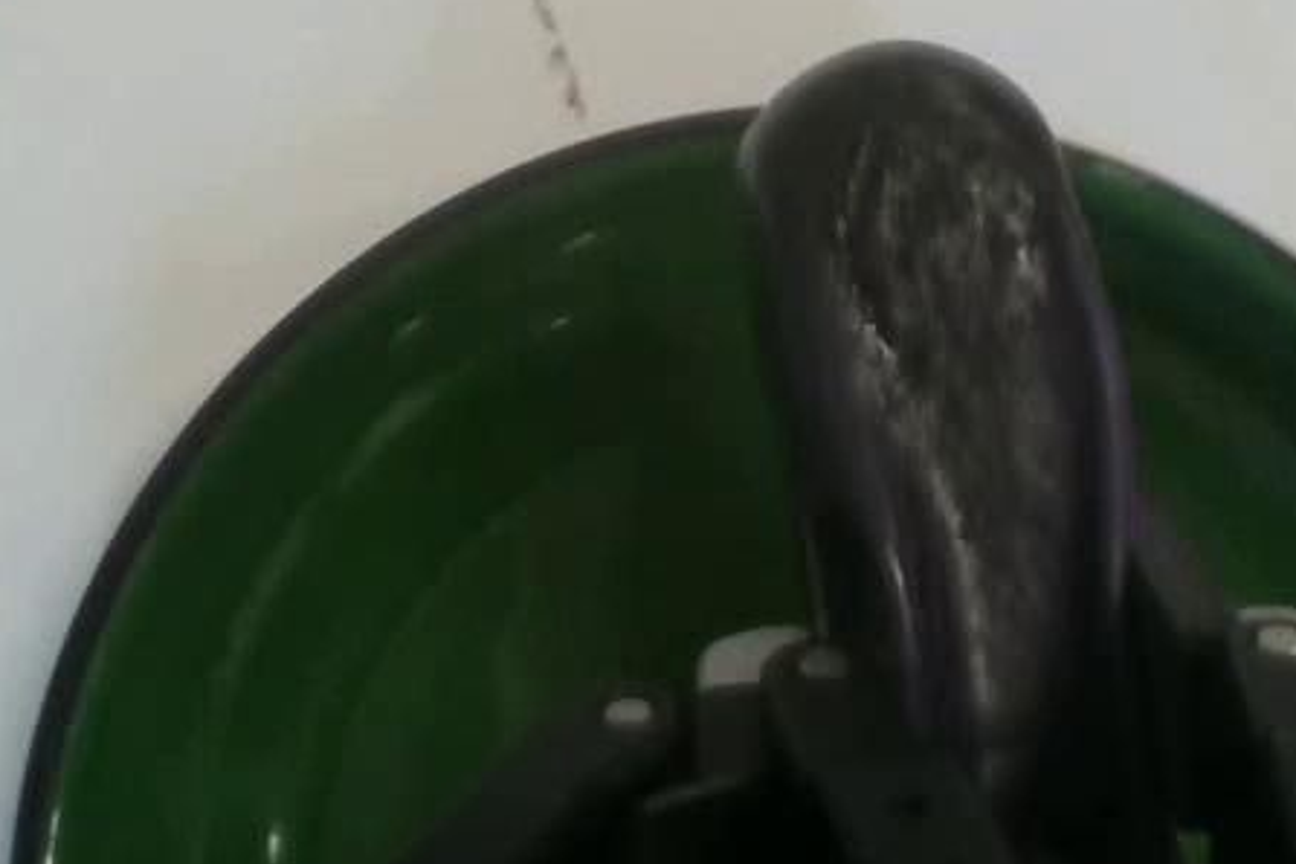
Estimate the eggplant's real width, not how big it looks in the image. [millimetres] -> 32 mm
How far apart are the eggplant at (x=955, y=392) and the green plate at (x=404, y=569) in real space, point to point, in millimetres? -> 133 mm
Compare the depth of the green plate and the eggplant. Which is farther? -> the green plate
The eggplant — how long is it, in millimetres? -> 76 mm
